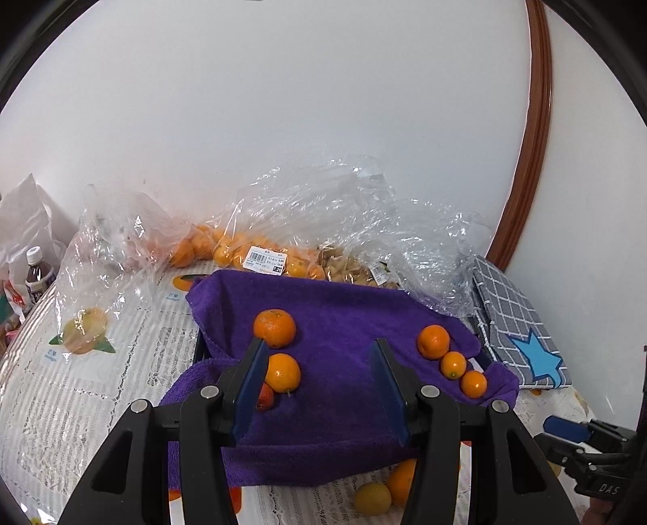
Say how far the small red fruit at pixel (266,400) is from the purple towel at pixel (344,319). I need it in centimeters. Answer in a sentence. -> Measured point to point, the small red fruit at pixel (266,400) and the purple towel at pixel (344,319) are 16.3cm apart.
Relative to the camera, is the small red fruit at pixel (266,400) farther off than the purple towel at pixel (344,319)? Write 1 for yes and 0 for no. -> 0
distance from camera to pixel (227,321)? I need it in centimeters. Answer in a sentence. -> The camera sees pixel (227,321) at a depth of 24.0cm.
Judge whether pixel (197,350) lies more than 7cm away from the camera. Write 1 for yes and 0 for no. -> 1
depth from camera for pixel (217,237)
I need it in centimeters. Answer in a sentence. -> From the lens, pixel (217,237) is about 34.5cm away.
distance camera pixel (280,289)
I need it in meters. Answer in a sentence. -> The depth of pixel (280,289) is 0.294m.
